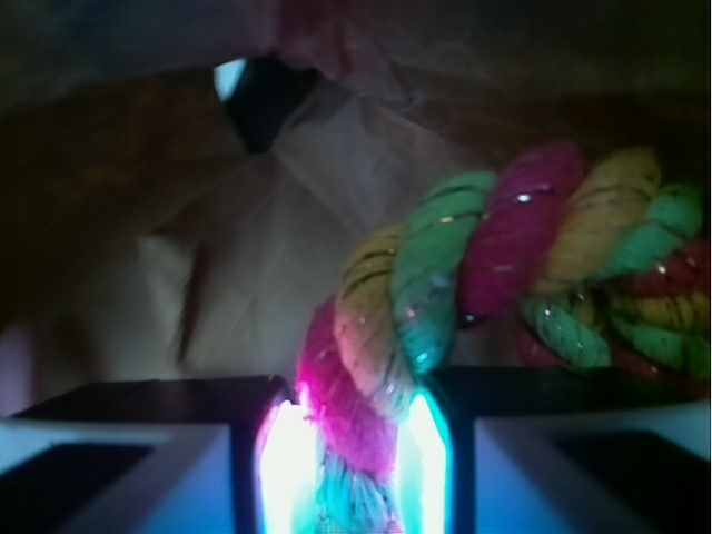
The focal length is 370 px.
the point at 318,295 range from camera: 105 mm
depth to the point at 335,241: 109 mm
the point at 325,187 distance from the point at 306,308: 38 mm
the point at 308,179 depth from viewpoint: 114 mm
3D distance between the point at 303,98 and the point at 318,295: 65 mm
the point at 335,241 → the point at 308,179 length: 22 mm
